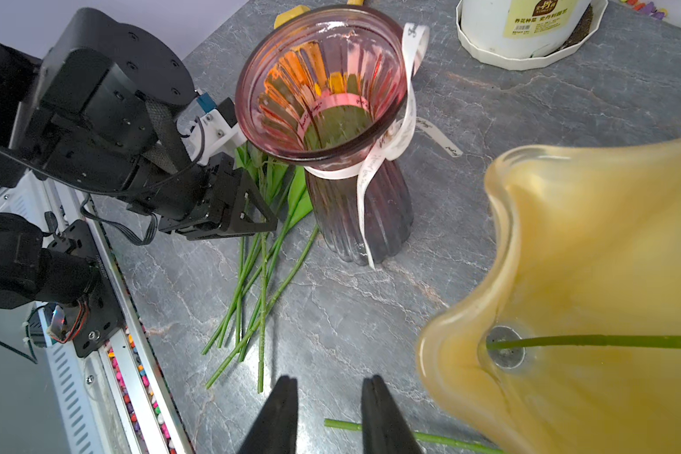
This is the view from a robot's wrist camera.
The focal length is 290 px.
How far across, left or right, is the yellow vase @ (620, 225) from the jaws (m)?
0.119 right
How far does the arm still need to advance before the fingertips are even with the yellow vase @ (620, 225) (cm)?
4.6
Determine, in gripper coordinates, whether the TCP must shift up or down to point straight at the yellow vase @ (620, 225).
up
